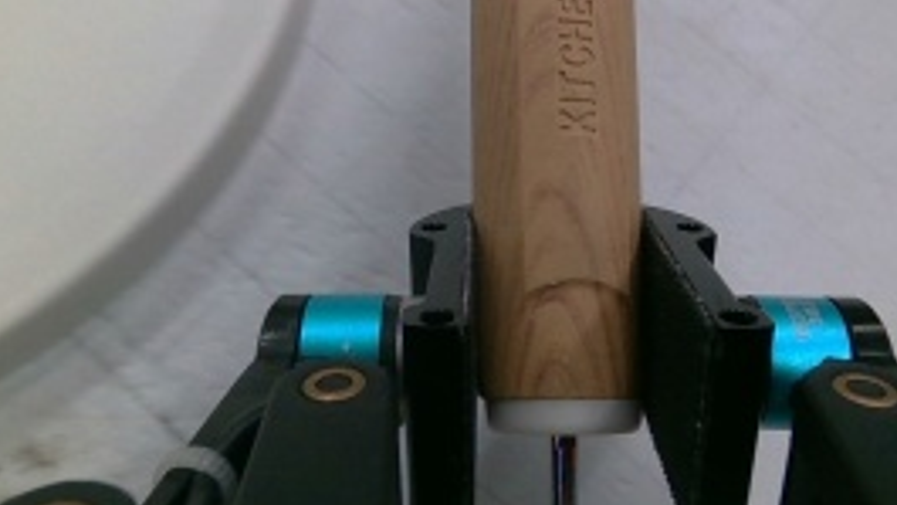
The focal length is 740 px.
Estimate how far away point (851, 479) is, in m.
0.058
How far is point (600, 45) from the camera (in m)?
0.090
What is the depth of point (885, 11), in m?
0.165
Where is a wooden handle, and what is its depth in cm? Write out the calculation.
Position in the image: (556, 72)
Opposite edges: (475, 132), (638, 132)
Size in the image = 638 - 475 = 163 px
True size ≈ 2.0 cm
Depth = focal length × true size / size in the image = 740 × 2.0 / 163 = 9.1 cm
